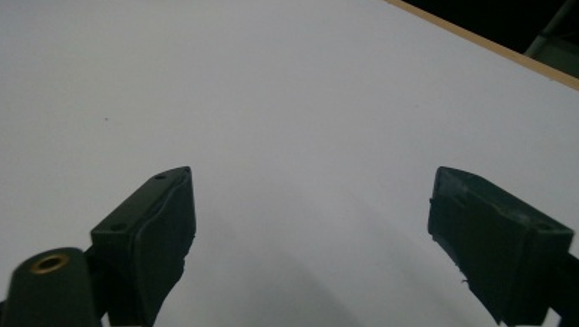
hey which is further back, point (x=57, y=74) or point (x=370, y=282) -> point (x=57, y=74)
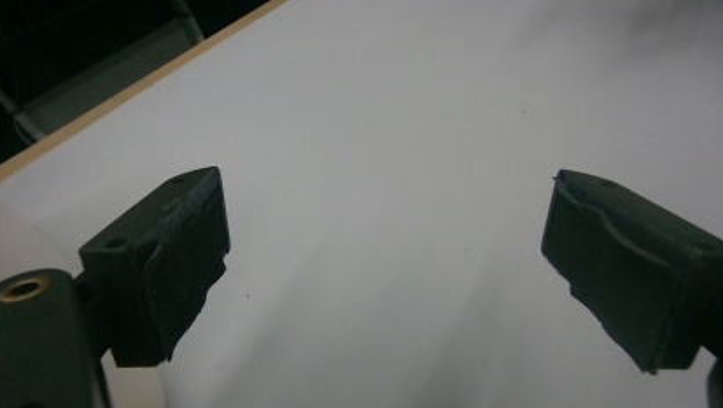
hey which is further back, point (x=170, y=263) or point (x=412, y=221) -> point (x=412, y=221)
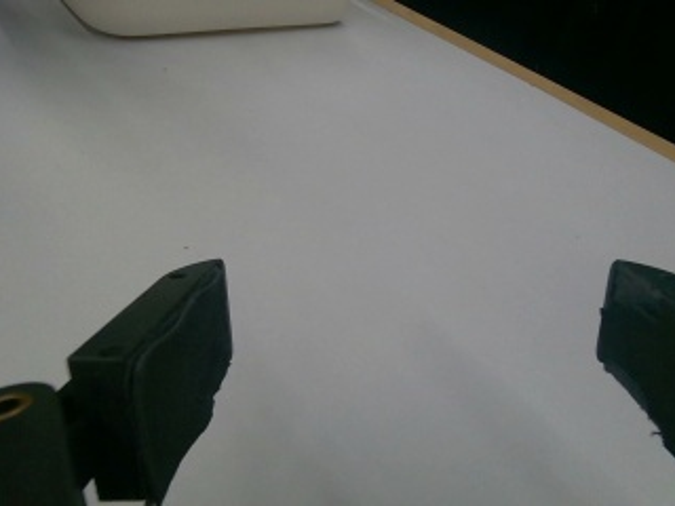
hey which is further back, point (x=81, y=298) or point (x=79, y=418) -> point (x=81, y=298)
